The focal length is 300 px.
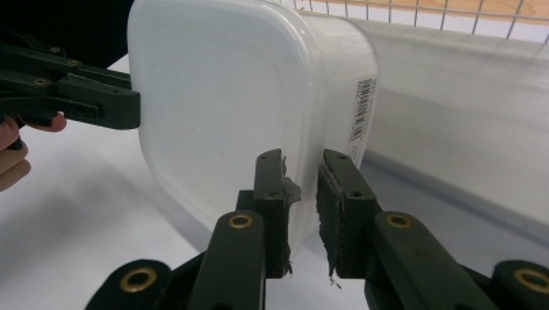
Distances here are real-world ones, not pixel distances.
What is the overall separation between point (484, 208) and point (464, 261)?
0.113ft

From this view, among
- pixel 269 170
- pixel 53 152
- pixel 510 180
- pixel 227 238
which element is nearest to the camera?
pixel 227 238

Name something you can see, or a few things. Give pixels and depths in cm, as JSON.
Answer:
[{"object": "barcode label", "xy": [360, 108], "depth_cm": 12.0}]

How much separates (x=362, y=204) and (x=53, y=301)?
26.3cm

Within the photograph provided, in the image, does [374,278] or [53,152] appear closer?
[374,278]

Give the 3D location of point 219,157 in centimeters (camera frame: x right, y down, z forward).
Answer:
(-2.8, 0.1, 15.3)

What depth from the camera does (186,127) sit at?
0.164 meters

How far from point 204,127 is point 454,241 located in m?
0.159

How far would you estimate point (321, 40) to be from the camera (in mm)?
96

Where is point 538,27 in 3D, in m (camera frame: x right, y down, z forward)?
(0.227, -0.109, 0.252)

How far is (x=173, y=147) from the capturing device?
176 millimetres

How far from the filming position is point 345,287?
0.575 ft

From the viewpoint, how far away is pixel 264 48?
100 millimetres

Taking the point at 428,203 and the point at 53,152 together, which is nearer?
the point at 428,203

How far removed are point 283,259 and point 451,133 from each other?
0.176 m

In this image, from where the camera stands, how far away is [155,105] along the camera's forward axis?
0.174 m

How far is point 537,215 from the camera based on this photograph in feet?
0.512

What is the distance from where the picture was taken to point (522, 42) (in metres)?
0.231
